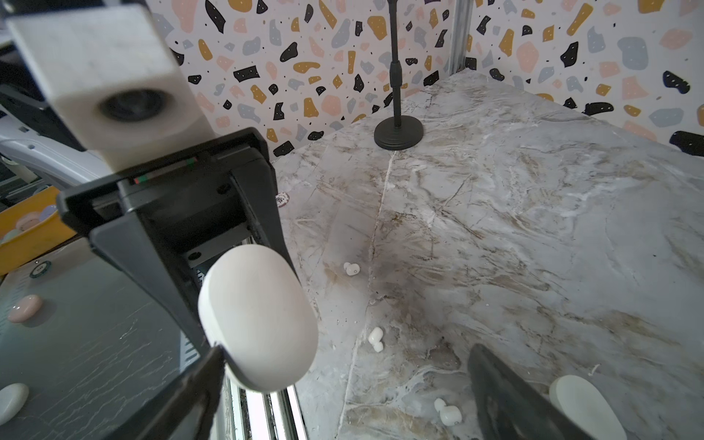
For this image, determine the depth of the marble table at x=534, y=228. I need it in cm. Roughly is fine. Write numbers in words. thirty-eight centimetres
Out of the charging case at x=259, y=316 and the spot at x=443, y=271, which one is the farther away? the spot at x=443, y=271
Camera-to-spot at x=587, y=318 range (cm)? Roughly is fine. Write numbers in words. thirty centimetres
Which has more distance from the camera: the spot at x=583, y=326 or the spot at x=132, y=223? the spot at x=583, y=326
Taking depth into account, what's the distance between the marble table at x=534, y=228 and the charging case at x=259, y=316 (cm)? Roughly is fine. Write numbers in words. forty-three centimetres
the spot at x=302, y=393 or the spot at x=112, y=253 nearer to camera the spot at x=112, y=253
